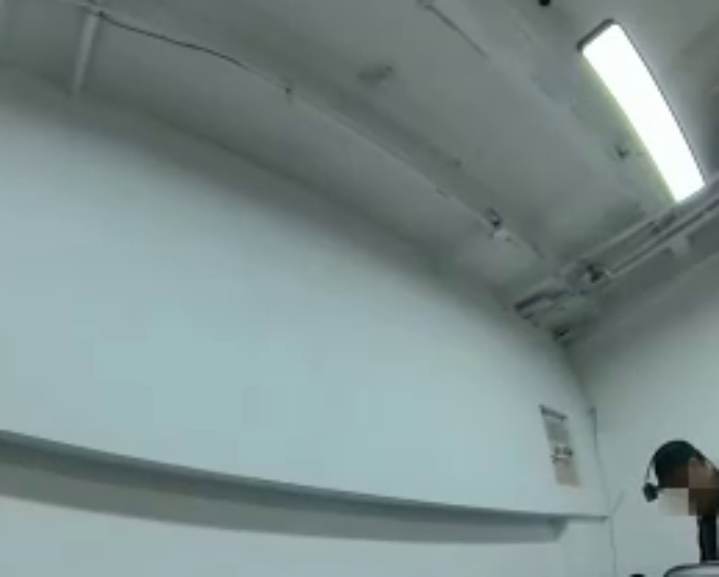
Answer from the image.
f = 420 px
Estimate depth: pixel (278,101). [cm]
About 208.0 cm.
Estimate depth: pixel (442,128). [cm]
About 256.5 cm.
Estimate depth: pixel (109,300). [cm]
About 128.2 cm.
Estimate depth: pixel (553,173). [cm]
About 286.5 cm.
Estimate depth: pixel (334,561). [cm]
About 143.2 cm.
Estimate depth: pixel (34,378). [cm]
About 97.4 cm.
